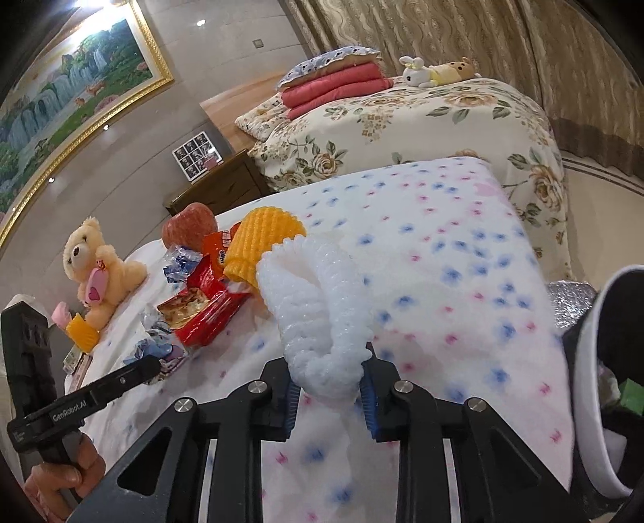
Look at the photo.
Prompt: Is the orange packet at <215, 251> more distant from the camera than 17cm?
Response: Yep

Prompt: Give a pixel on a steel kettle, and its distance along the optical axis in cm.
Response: I can't spot any steel kettle.

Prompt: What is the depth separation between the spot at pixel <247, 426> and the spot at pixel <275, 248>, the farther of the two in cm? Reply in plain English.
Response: About 8.5cm further away.

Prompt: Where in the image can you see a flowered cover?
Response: <423, 117>

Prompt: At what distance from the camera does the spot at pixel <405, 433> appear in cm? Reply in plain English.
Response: It's 6.1cm away.

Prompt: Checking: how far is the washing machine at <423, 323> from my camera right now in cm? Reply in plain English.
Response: I don't see the washing machine anywhere in the frame.

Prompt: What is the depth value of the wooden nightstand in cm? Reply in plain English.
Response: The depth is 118.6cm.

